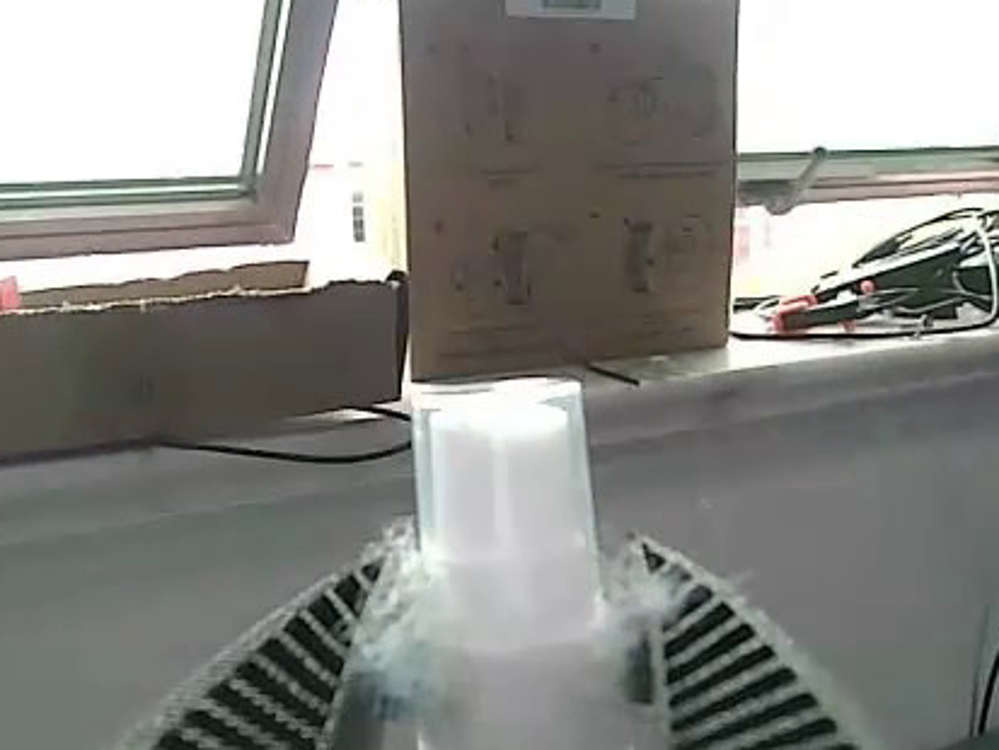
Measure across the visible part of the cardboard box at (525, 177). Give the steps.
True size ≈ 19.1 cm
Edges: (369, 175), (734, 180)
Size in pixels = √((734 − 369)² + (180 − 175)²) = 365 px
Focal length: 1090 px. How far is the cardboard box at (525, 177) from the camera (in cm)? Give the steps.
Depth = focal length × true size ÷ size in pixels = 1090 × 19.1 ÷ 365 = 57.0 cm
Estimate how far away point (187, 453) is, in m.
0.41
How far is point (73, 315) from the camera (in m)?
0.38
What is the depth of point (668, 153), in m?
0.55
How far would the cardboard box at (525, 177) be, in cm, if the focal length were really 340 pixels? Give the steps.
Depth = focal length × true size ÷ size in pixels = 340 × 19.1 ÷ 365 = 17.8 cm
